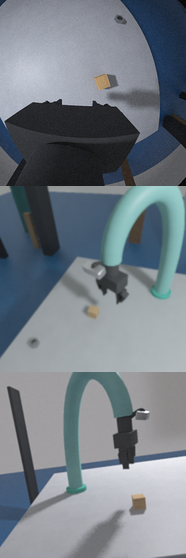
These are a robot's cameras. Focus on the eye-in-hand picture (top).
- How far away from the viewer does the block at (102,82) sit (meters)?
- 0.231m.
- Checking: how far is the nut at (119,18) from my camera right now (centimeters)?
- 20.7cm.
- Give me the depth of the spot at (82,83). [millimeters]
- 265mm.
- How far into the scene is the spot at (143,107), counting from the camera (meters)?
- 0.304m.
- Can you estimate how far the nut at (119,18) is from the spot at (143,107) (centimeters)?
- 37.0cm.
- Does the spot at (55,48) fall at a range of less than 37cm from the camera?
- Yes.
